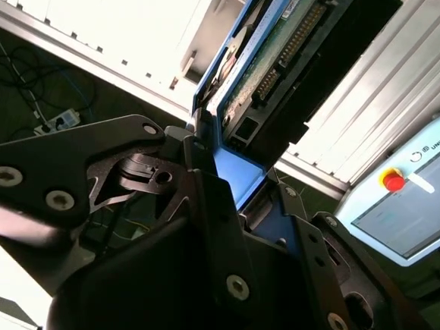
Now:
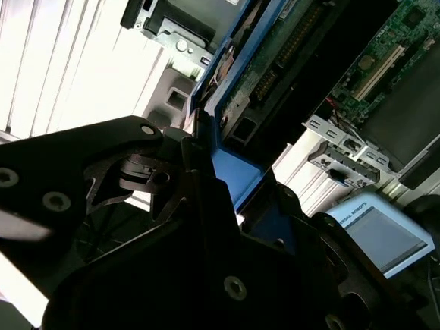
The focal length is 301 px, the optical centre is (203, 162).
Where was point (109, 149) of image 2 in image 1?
on the gripper
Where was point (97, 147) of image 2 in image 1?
on the gripper
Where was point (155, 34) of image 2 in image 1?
out of view
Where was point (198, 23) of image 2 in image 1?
out of view
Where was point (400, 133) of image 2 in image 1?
out of view
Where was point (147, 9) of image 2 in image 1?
out of view
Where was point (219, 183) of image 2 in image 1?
on the gripper
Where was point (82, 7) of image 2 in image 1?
out of view
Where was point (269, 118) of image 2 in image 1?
moved
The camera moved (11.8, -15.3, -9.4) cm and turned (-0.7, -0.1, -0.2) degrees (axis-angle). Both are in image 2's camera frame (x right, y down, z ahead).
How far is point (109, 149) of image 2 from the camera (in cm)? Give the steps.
Same point in image 1: it moves with the camera, so can't triangulate
Estimated depth ~ 9.2 cm
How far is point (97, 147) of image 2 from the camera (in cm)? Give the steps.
Same point in image 1: it moves with the camera, so can't triangulate
Estimated depth ~ 9.0 cm
